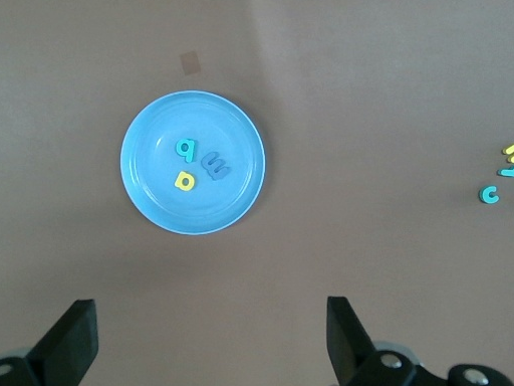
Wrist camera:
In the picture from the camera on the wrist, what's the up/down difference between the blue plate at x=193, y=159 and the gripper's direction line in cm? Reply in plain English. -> For the arm to point straight at the blue plate, its up/down shift in the gripper's own frame is 2.7 centimetres up.
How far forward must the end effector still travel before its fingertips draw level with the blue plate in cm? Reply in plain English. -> Along the tool axis, the blue plate sits beyond the tool tip by 38.8 centimetres.
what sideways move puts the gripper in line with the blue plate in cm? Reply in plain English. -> Measured sideways from the fingers, the position of the blue plate is 5.3 centimetres left.
